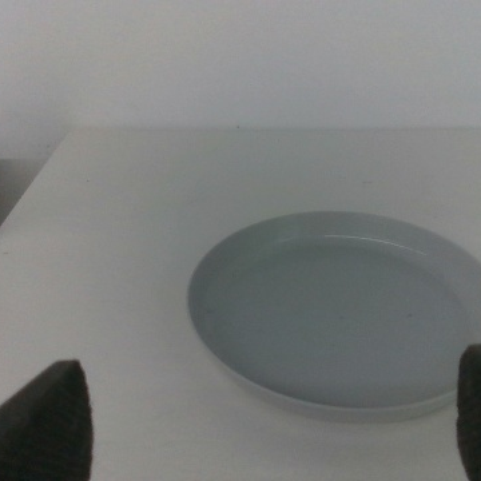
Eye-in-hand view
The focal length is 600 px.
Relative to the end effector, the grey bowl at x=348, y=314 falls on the right.
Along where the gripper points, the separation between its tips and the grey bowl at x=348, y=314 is 233 mm.
